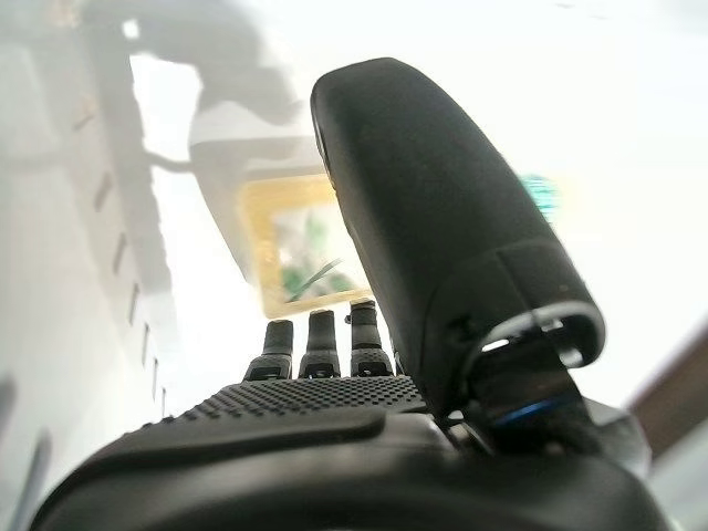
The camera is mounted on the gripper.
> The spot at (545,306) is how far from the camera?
4.3 cm
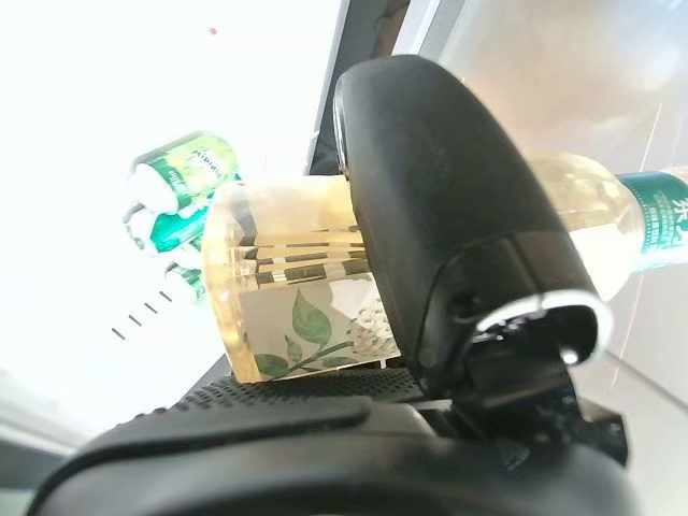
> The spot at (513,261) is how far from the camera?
4.5 cm
